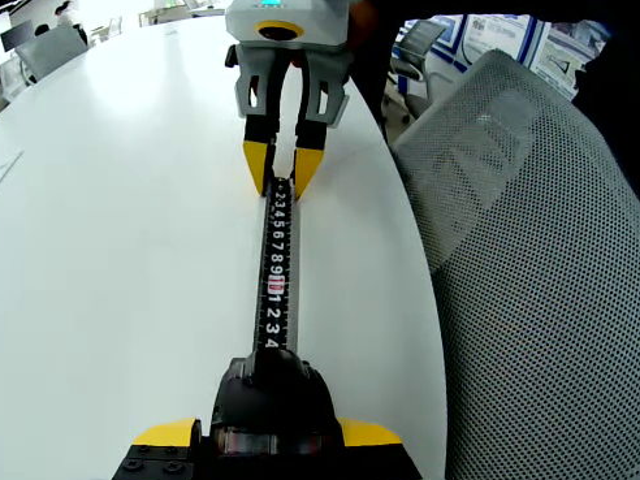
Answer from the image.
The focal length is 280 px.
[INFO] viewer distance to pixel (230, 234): 20 centimeters
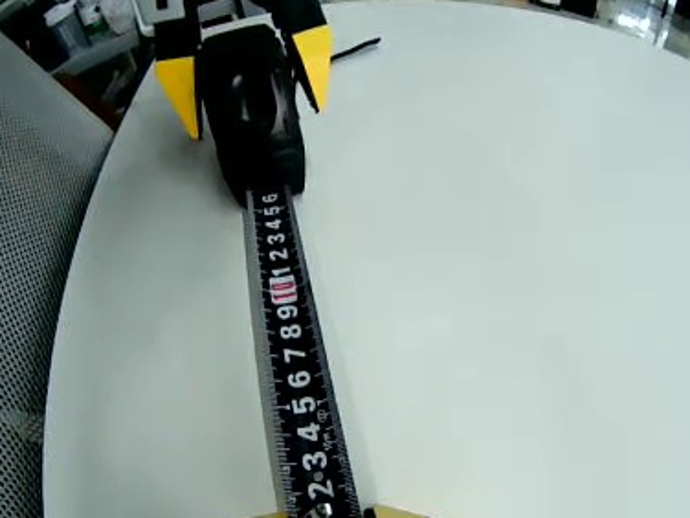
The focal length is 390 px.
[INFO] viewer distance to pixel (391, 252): 19 centimeters
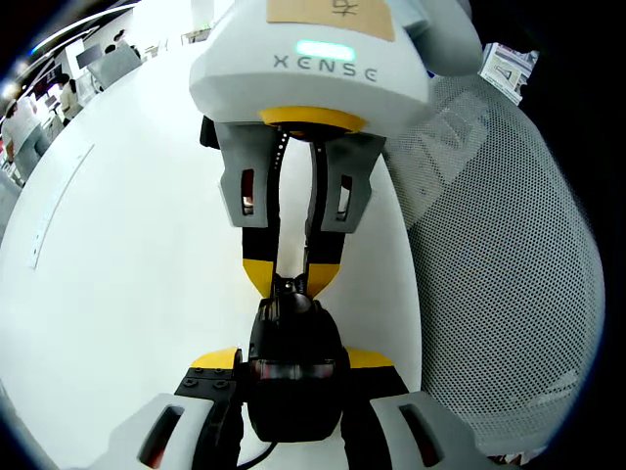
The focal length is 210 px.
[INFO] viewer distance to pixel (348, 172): 10 centimeters
